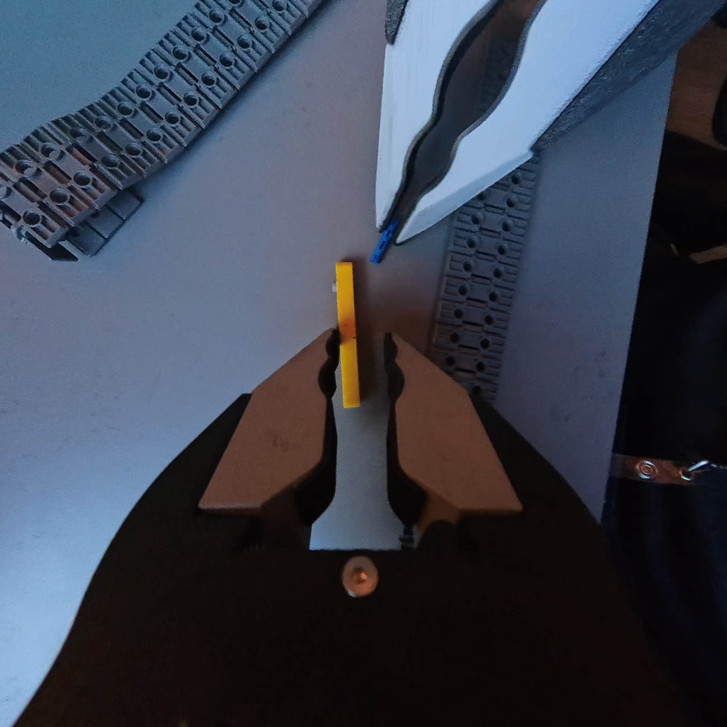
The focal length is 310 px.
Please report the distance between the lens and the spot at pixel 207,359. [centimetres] Looks like 14.9 cm.
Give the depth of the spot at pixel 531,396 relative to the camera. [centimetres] I'd say 16.5 cm.
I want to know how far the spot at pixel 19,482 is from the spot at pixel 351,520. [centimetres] Around 15.7 cm, point to point.
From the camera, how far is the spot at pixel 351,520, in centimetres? Estimated at 15.7 cm.
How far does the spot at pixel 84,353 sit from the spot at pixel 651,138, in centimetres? I'd say 31.5 cm.
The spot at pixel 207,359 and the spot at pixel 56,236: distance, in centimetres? approx 7.3 cm
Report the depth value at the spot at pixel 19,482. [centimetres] Roughly 14.2 cm from the viewpoint.
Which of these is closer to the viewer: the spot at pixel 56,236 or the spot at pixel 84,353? The closer one is the spot at pixel 56,236.
